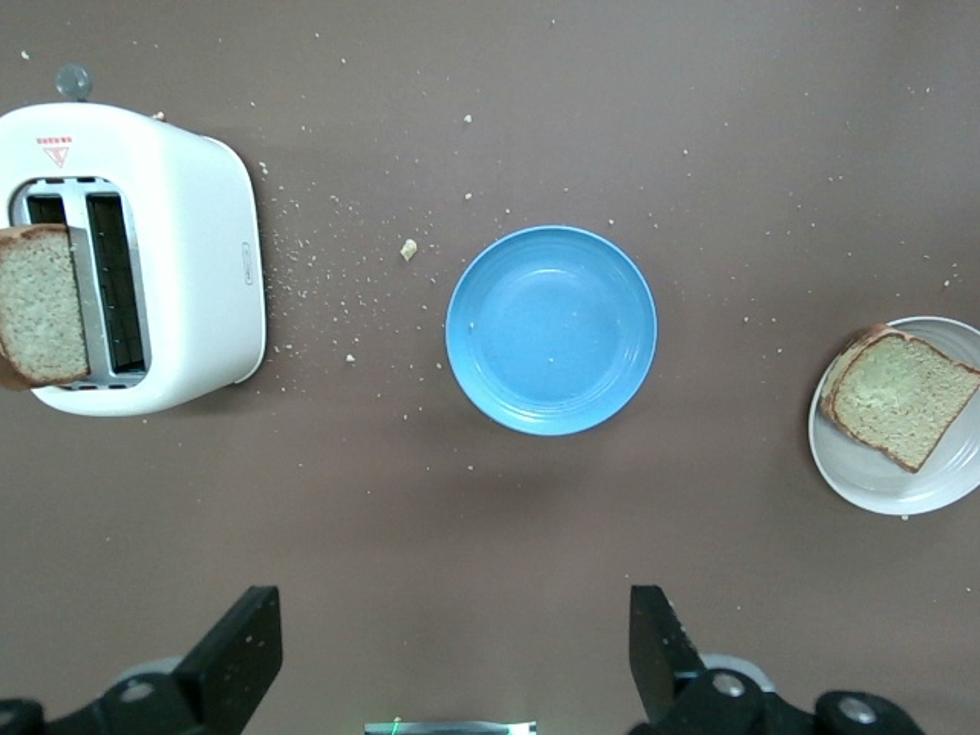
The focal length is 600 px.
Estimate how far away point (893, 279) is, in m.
0.56
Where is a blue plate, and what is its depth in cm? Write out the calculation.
Location: (553, 313)
Endpoints: (446, 329), (656, 329)
Apparent span = 656 - 446 = 210 px
True span ≈ 19.7 cm
Depth = focal length × true span / apparent span = 600 × 19.7 / 210 = 56.3 cm
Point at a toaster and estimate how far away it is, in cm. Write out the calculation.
Location: (155, 199)
Endpoints: (118, 109), (147, 412)
Apparent span = √((147 - 118)² + (412 - 109)²) = 304 px
True span ≈ 21.3 cm
Depth = focal length × true span / apparent span = 600 × 21.3 / 304 = 42.0 cm
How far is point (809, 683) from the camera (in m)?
0.65
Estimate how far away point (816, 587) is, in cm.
62.5
